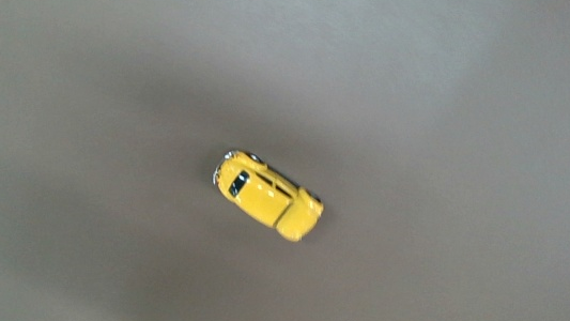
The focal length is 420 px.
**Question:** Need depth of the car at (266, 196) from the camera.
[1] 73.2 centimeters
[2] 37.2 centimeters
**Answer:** 2

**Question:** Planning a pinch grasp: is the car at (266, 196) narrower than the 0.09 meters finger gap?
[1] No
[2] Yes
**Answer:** 2

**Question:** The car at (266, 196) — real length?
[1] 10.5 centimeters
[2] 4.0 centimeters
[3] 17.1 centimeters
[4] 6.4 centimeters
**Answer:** 1

